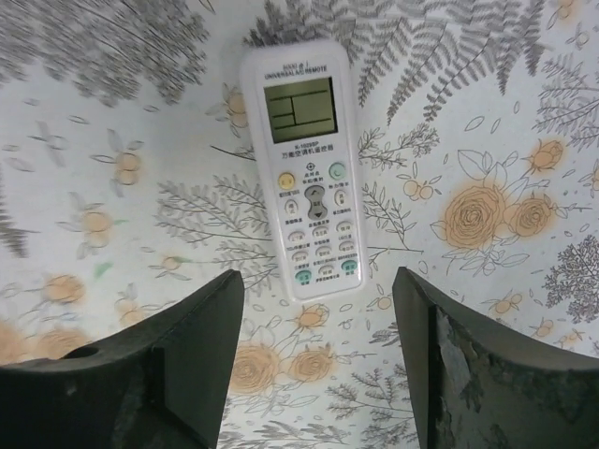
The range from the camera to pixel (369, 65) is 202 millimeters.
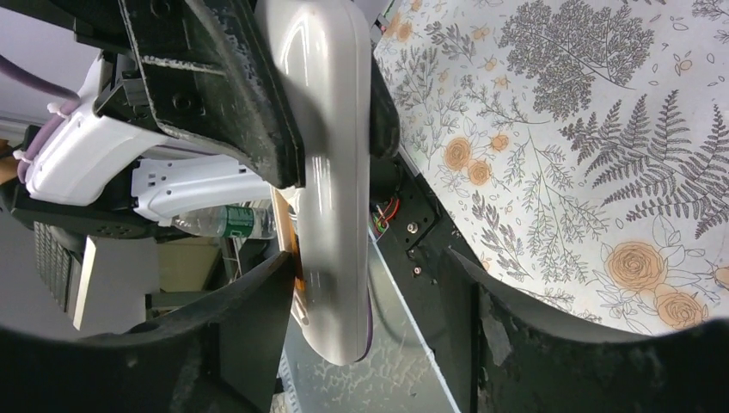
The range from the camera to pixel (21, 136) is 567 millimeters.
